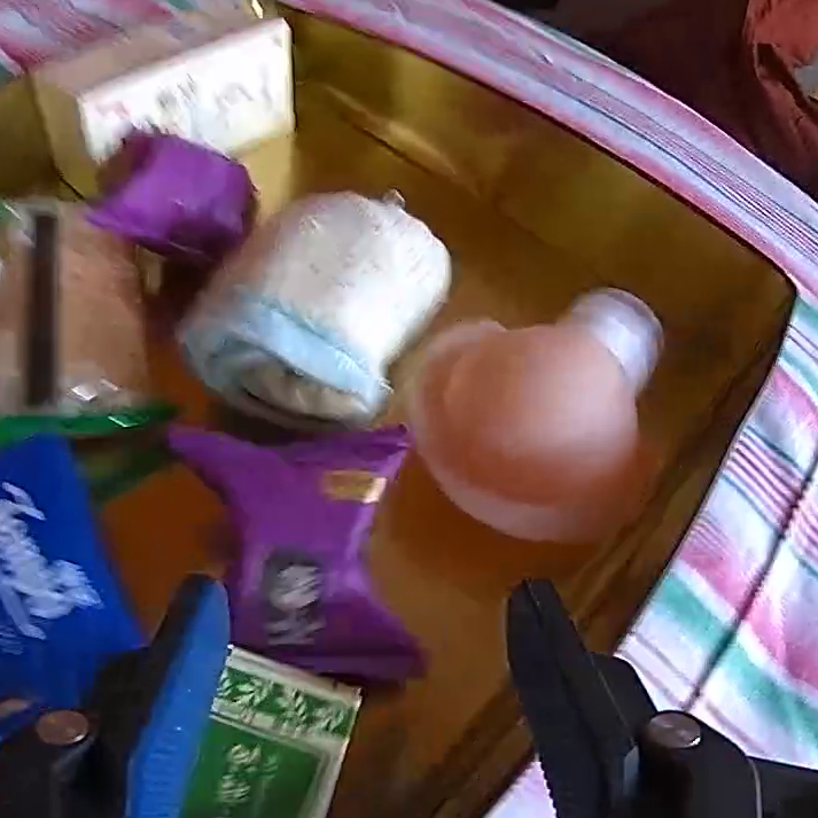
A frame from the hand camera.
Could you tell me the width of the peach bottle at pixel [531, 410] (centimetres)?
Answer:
It's about 6.3 cm across.
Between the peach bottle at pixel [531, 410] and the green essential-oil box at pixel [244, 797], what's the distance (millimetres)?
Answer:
About 115 mm.
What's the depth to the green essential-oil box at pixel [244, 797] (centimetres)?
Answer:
That's 11.8 cm.
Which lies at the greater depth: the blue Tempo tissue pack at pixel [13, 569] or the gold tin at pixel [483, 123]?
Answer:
Farther: the gold tin
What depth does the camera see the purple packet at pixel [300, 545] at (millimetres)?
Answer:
Its depth is about 147 mm.
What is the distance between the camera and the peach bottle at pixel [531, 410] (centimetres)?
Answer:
Depth: 17.7 cm.
